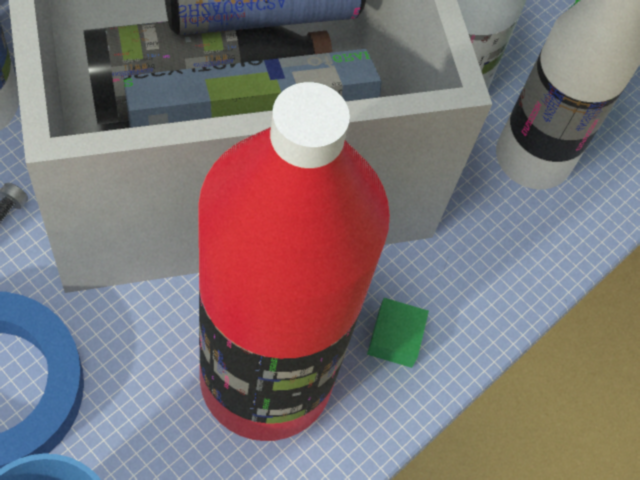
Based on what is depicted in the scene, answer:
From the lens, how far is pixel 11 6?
57.7 cm

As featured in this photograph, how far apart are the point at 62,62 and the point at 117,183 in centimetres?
23.1

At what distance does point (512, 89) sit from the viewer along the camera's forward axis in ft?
2.620

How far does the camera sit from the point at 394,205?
671 mm

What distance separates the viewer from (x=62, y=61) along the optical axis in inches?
30.05

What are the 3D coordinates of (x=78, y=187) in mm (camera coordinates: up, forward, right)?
(29, 566, -134)

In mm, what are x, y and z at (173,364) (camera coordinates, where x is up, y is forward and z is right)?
(-82, 669, -96)

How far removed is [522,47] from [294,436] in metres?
0.372

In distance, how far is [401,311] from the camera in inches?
26.80

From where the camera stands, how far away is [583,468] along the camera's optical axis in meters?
1.506

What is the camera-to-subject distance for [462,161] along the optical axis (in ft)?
2.086

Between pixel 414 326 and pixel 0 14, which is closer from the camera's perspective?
pixel 414 326

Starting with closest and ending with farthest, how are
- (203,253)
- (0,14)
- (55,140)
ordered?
(203,253), (55,140), (0,14)

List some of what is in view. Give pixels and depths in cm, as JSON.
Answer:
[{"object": "block", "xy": [398, 332], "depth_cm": 67.4}]

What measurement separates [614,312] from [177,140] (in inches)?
48.13

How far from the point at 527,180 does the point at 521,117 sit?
0.059 meters

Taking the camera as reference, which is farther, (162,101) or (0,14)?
(0,14)

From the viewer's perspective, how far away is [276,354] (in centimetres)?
51.0
